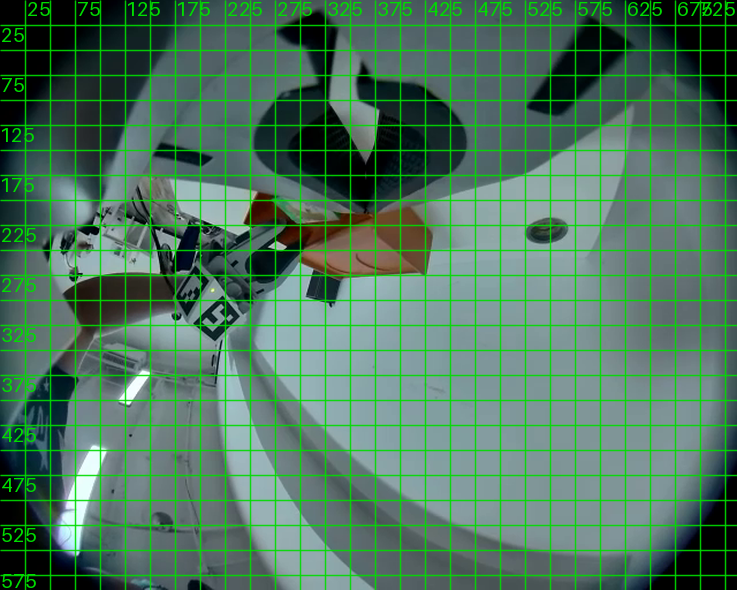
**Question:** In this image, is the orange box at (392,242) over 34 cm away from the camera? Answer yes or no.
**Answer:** no

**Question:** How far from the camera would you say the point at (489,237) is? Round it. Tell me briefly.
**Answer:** About 26 cm from the camera.

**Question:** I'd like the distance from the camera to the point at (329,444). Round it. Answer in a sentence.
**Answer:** I'd say 47 cm.

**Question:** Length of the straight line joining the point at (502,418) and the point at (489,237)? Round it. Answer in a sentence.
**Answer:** They're about 32 cm apart.

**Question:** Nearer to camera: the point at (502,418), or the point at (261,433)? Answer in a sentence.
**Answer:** The closer one is the point at (502,418).

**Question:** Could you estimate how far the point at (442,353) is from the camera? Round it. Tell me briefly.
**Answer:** Roughly 34 cm.

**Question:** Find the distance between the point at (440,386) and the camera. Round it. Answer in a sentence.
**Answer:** It's 32 cm away.

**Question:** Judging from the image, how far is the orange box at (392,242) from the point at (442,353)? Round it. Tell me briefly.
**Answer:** 26 cm

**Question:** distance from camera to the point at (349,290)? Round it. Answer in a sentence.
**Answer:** I'd estimate 64 cm.

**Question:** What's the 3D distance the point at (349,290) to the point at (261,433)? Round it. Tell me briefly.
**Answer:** Best guess: 72 cm.

